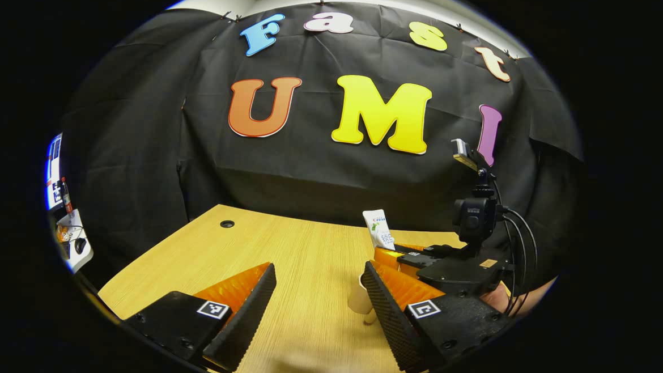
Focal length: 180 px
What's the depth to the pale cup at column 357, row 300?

~0.260 metres

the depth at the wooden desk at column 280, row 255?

~0.414 metres

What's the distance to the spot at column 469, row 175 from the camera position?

~0.581 metres

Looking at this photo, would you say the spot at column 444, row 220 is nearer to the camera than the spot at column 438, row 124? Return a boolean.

false

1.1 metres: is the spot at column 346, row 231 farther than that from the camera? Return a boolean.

false

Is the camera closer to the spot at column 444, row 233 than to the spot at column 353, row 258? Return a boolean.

false

